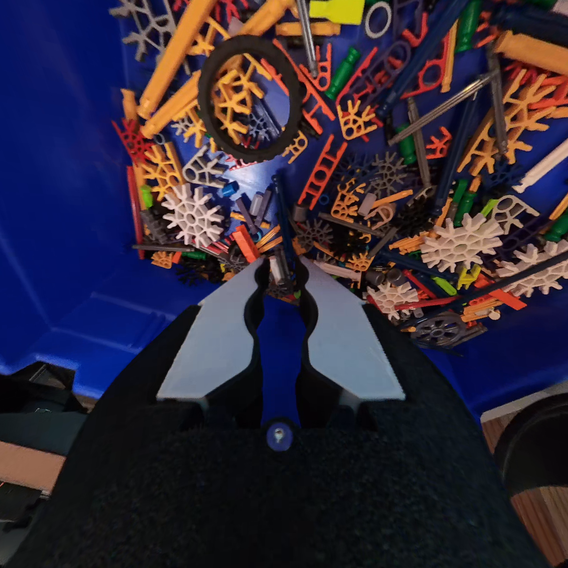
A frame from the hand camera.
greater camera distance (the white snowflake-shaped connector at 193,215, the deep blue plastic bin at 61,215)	white snowflake-shaped connector
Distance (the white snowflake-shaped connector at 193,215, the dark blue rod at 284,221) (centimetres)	6
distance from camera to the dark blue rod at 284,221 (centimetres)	14
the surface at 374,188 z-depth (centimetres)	13
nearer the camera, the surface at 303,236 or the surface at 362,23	surface at 362,23
